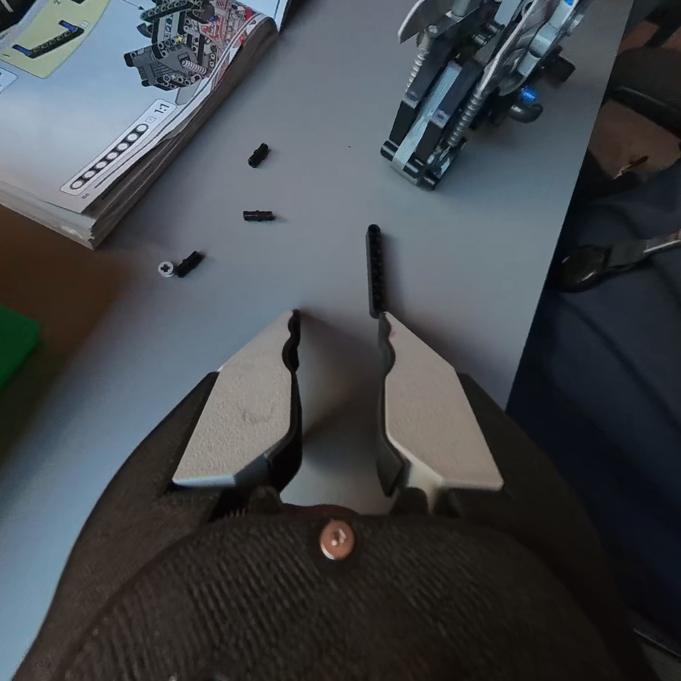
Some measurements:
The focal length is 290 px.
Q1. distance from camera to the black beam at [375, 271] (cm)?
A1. 16 centimetres

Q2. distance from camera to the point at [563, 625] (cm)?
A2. 4 centimetres

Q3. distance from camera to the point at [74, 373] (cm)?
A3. 13 centimetres

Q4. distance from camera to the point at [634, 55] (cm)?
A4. 32 centimetres

